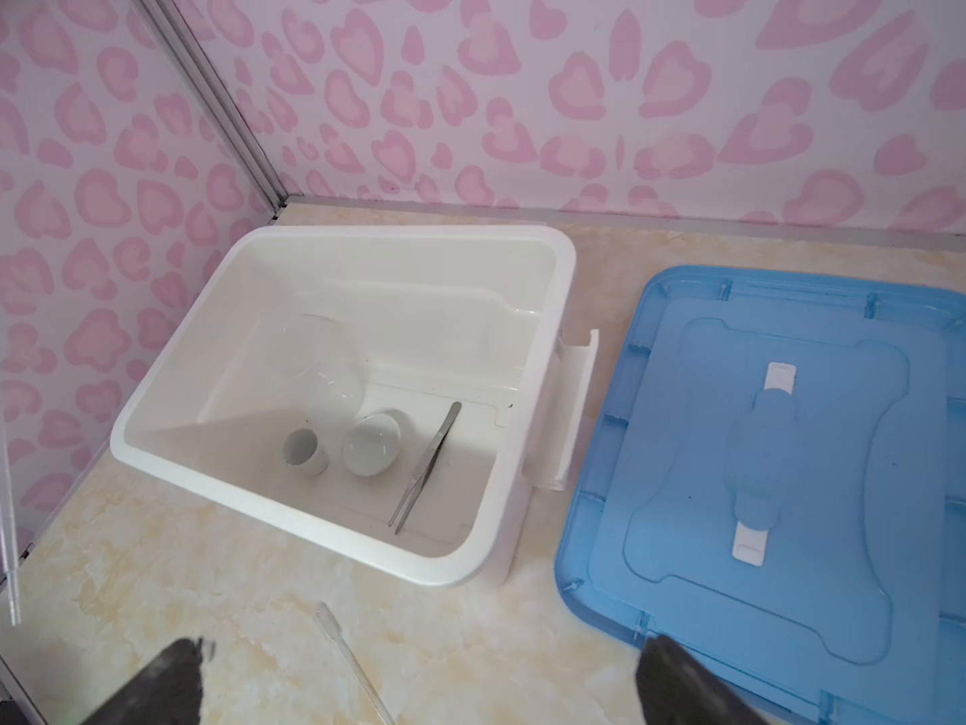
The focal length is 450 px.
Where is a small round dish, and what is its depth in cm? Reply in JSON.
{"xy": [370, 446], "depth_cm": 46.1}
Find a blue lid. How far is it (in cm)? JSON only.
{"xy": [800, 441], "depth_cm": 34.9}
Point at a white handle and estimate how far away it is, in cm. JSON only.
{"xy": [571, 365], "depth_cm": 28.3}
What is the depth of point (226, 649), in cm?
43.0
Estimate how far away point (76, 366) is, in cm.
65.8
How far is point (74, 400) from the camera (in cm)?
66.6
